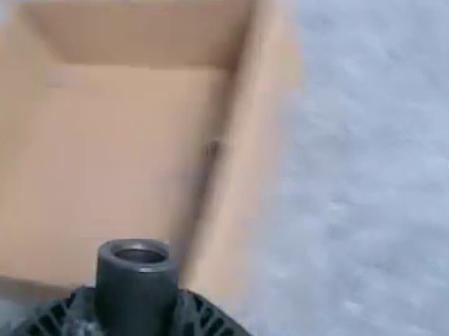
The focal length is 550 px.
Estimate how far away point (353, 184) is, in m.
0.24
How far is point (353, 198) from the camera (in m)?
0.24
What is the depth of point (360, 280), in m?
0.22
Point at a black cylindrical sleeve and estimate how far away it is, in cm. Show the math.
Position in the image: (133, 280)
Edge pixels: (95, 295), (177, 299)
Apparent size = sqrt((177 - 95)**2 + (299 - 295)**2) = 82 px
Physical size ~ 1.7 cm
Depth = focal length * physical size / apparent size = 550 * 1.7 / 82 = 11.4 cm
